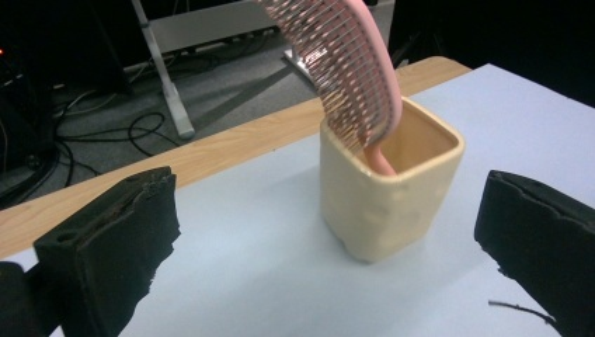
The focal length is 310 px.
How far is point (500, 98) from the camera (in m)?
0.429
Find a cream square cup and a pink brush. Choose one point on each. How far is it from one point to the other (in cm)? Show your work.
Cream square cup: pixel (379, 208), depth ≈ 20.3 cm
Pink brush: pixel (329, 28), depth ≈ 15.5 cm
Difference in the image plane ≈ 10.5 cm
Depth difference = 20.3 − 15.5 = 4.8 cm
Straight-line distance = √(difference in the image plane² + depth difference²) = √(10.5² + 4.8²) = 11.5 cm
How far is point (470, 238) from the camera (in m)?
0.278
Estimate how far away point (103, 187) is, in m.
0.366
